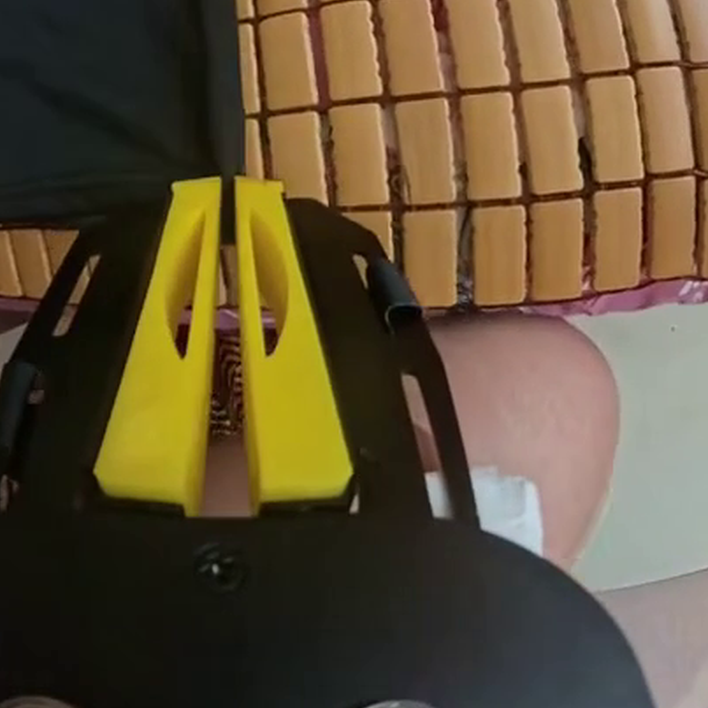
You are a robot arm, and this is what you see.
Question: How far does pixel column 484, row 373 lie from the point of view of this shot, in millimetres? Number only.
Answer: 223

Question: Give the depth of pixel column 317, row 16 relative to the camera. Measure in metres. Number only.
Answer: 0.166

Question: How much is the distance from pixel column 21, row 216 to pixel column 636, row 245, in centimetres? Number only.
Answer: 28.5

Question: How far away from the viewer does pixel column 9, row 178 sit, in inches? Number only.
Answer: 7.7

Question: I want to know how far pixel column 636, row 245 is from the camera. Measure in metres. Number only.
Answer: 0.188

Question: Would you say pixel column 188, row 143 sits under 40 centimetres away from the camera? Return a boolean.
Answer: True

